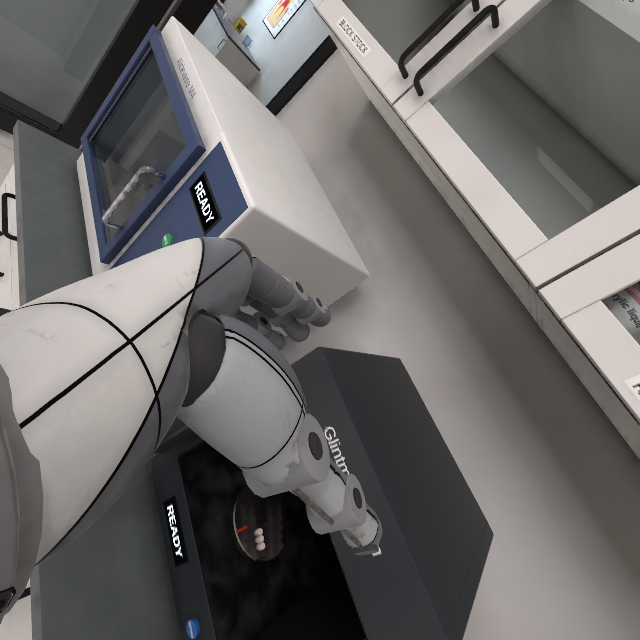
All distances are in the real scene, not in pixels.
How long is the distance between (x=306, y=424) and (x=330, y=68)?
4.333 ft

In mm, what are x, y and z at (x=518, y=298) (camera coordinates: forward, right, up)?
(723, 424, 46)

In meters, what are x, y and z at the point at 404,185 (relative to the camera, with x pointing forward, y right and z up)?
(0.907, 0.226, 0.360)

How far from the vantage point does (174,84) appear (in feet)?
2.013

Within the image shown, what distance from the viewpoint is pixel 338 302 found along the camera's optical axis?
96.6 centimetres

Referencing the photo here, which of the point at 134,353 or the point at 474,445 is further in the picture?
the point at 474,445

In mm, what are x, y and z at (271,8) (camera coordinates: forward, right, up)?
(5009, -718, 4610)

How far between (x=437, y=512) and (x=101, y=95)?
2.485 metres

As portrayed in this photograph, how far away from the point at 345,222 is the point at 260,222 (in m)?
0.527

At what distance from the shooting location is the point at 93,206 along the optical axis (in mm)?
727

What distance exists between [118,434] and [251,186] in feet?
1.667

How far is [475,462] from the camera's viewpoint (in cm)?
72.3

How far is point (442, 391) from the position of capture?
0.779 m

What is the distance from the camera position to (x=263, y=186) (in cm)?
55.3

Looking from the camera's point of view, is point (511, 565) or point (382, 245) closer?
point (511, 565)

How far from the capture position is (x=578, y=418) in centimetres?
64.1

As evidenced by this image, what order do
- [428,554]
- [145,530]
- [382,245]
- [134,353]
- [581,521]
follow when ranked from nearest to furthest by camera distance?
1. [134,353]
2. [428,554]
3. [145,530]
4. [581,521]
5. [382,245]

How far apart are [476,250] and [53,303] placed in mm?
844

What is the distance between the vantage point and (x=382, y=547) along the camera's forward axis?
0.364 m

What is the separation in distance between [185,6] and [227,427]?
7.912 ft

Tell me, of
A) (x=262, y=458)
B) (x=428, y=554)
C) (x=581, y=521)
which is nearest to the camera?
(x=262, y=458)

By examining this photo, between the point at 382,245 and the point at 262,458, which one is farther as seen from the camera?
the point at 382,245

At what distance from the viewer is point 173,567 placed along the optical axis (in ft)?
1.746
